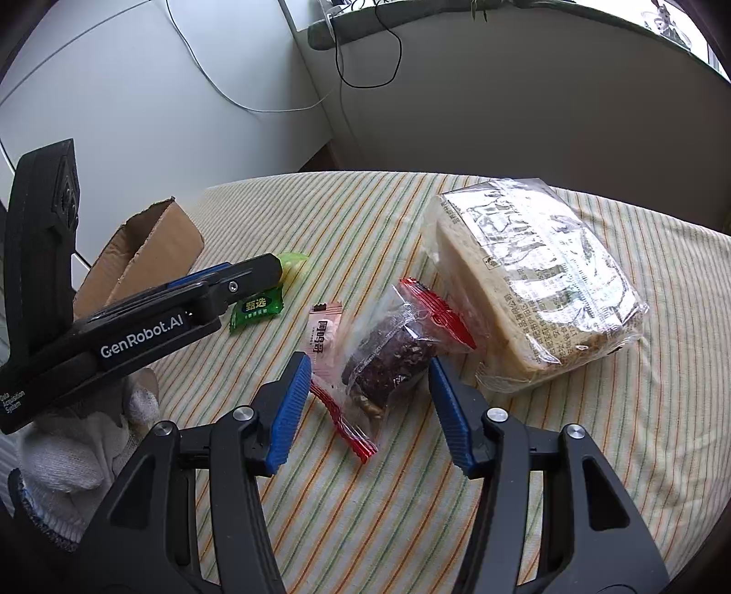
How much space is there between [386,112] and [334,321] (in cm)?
56.6

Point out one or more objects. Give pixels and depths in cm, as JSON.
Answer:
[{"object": "wrapped bread loaf", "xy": [535, 283], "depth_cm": 10.1}, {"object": "pink candy", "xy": [322, 338], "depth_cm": 15.5}, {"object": "brown cake", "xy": [389, 357], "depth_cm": 11.4}]

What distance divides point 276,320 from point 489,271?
0.436 ft

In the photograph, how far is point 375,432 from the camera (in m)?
0.116

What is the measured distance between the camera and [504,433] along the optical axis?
6.3 cm

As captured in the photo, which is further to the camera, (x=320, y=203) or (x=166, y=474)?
(x=320, y=203)

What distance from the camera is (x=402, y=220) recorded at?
0.658 ft

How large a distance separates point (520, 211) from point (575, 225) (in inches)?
1.33

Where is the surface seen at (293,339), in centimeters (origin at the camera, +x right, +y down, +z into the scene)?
(-4.4, 3.1, 16.6)

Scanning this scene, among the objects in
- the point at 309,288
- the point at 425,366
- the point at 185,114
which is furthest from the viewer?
the point at 185,114

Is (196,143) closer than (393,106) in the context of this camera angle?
Yes

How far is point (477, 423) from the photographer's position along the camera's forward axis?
68mm

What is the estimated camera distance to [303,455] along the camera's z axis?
4.77 inches

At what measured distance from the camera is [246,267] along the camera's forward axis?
0.138 meters

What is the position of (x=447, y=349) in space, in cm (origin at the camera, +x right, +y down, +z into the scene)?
(3.5, 2.6, 11.7)

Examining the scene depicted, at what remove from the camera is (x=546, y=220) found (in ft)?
0.392

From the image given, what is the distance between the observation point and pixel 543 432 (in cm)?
6.4

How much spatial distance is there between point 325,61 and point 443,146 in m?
0.338
